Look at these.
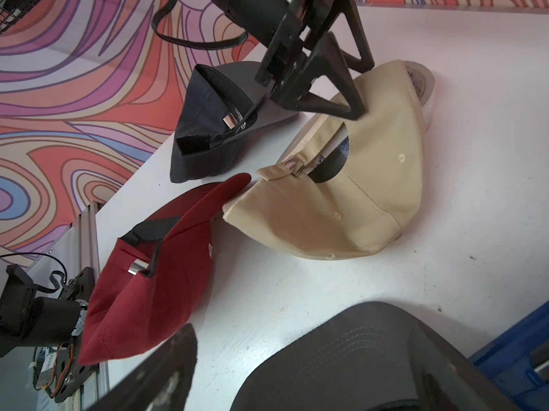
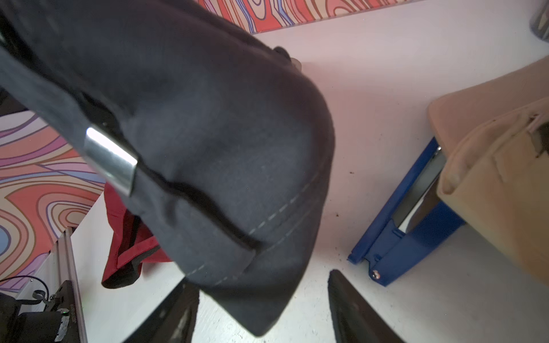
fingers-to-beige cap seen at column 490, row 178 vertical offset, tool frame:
3.6 cm up
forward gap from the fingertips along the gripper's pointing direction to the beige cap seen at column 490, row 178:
3.5 cm
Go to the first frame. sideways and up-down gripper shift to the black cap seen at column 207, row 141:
15.7 cm left; 0.9 cm up
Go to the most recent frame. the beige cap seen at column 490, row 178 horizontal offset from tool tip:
12.8 cm right
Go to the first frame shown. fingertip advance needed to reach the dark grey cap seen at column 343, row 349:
6.7 cm
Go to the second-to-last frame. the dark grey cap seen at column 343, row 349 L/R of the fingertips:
right
